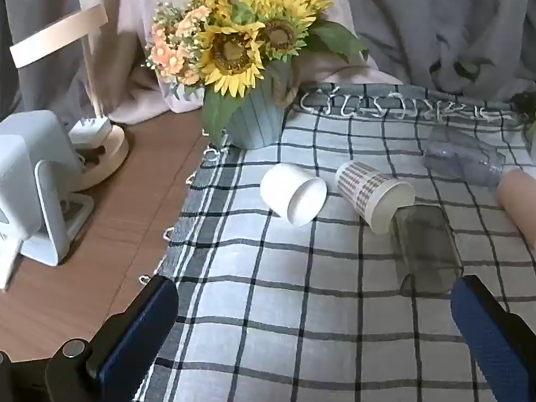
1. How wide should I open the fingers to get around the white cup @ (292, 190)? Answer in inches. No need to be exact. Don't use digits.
three inches
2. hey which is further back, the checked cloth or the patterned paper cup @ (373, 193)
the patterned paper cup
